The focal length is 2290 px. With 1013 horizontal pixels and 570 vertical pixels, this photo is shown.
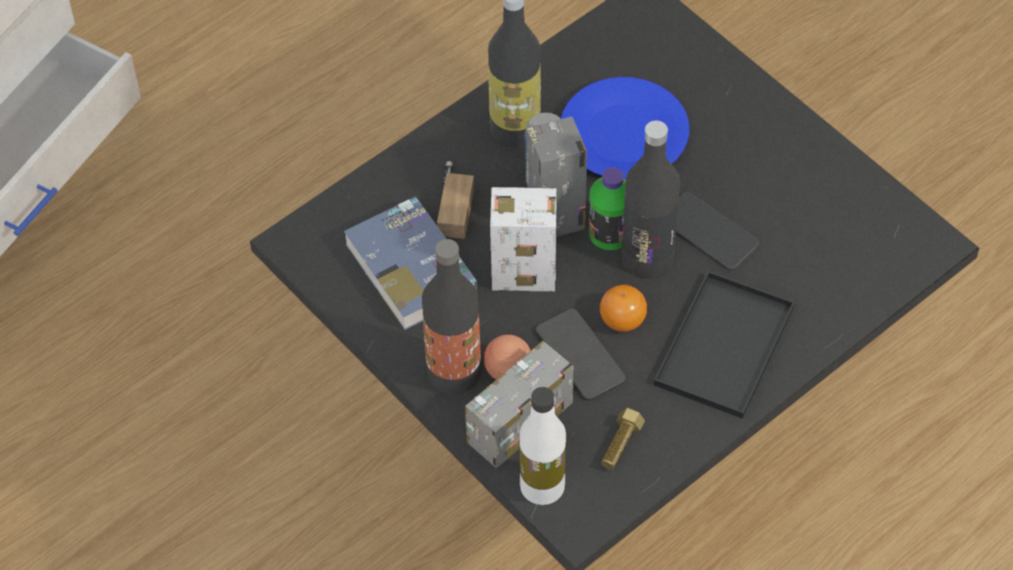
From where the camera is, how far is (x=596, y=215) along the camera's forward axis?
10.819 ft

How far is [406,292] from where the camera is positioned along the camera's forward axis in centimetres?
327.4

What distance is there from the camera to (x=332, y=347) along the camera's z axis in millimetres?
3988

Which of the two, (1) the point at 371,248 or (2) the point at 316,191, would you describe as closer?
(1) the point at 371,248

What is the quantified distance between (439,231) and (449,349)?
272mm

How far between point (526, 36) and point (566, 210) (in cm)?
25.7

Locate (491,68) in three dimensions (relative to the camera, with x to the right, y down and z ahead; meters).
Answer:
(-0.022, -0.315, 3.341)

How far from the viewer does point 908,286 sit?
10.857ft

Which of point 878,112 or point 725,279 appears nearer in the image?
point 725,279

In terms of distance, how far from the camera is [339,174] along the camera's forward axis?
420.0 cm

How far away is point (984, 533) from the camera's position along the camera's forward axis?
3.768m

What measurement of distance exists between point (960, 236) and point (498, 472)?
78.0 cm

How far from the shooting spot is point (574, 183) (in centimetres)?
327.1

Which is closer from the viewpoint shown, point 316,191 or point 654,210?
point 654,210

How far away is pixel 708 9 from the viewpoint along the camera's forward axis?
4.413m

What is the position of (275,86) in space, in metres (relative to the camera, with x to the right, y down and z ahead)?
(-0.434, -0.373, 4.318)

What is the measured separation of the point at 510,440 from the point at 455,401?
12.5cm
